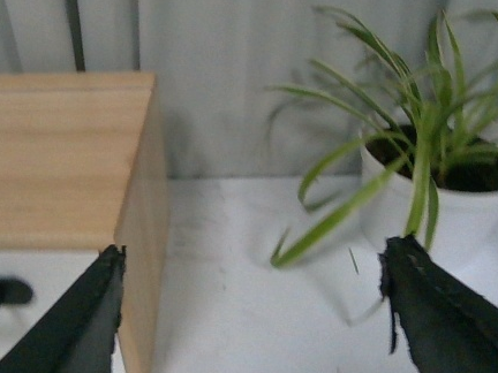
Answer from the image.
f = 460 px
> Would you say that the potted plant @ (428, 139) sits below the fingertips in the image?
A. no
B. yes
A.
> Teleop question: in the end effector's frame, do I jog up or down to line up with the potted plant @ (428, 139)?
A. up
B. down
B.
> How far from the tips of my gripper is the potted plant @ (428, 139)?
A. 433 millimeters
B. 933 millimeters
A.
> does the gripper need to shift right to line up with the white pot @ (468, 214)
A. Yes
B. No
A.
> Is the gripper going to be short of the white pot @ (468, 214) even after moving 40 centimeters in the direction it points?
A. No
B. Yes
A.
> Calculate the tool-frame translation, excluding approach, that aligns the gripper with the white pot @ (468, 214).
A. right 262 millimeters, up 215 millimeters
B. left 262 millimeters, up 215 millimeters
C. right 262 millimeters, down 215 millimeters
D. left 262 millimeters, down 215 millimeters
C.
